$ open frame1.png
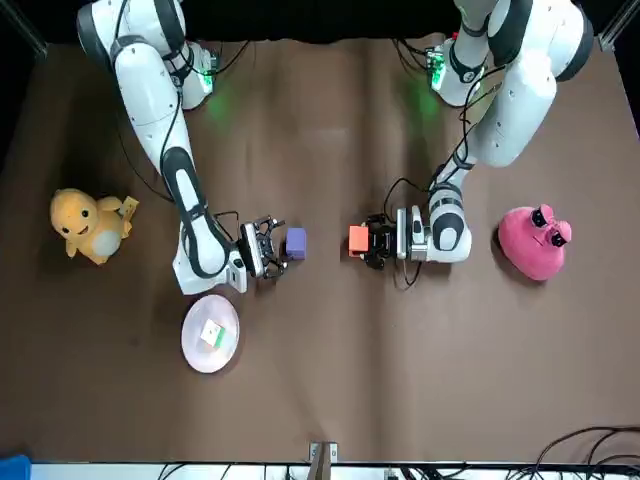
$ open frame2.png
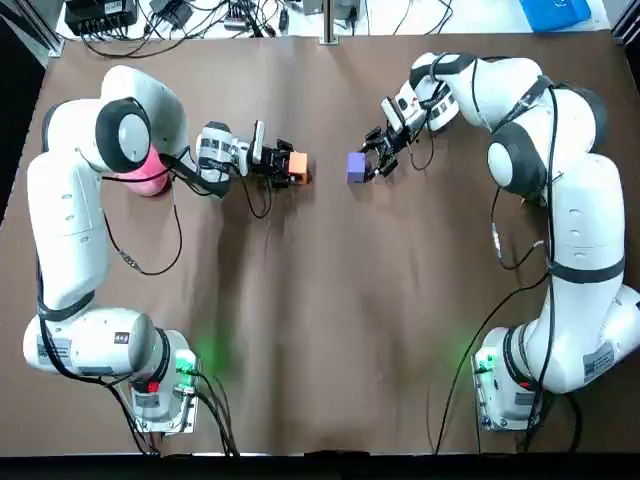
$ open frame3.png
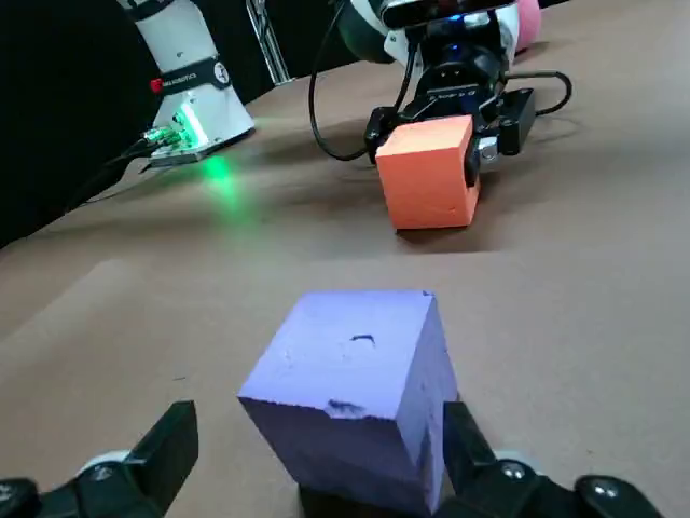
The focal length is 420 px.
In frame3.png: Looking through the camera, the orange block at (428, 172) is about 29.3 cm away.
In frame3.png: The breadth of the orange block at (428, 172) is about 6.9 cm.
